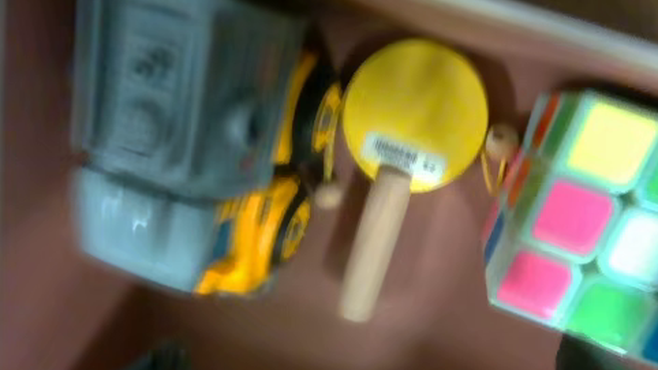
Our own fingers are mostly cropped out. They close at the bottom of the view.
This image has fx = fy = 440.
**Work out where to send the fingers, relative to themselves, to reach the multicoloured puzzle cube. No need to be exact.**
right 0.07m / up 0.02m / forward 0.02m

